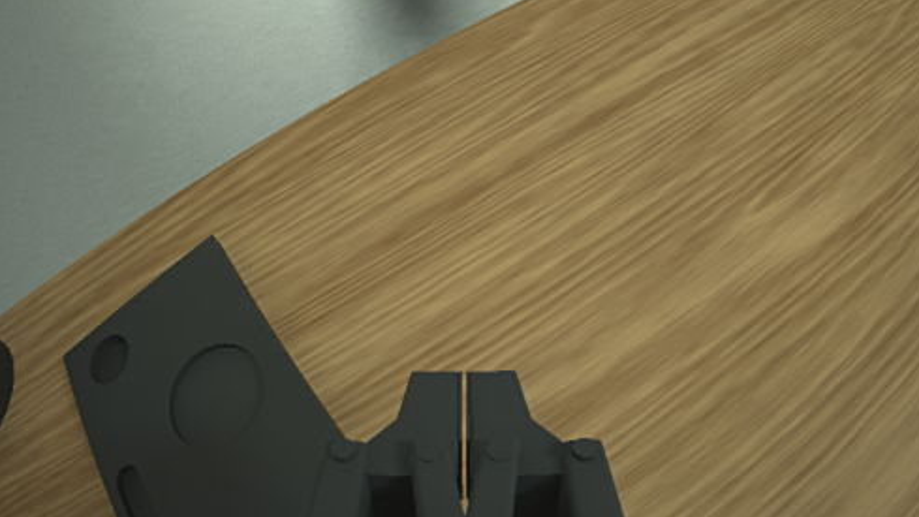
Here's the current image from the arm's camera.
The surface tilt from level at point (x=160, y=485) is 0°.
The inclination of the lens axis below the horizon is 56°.
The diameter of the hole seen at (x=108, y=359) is 2.7 centimeters.
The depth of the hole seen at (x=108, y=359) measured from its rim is 0.8 centimeters.
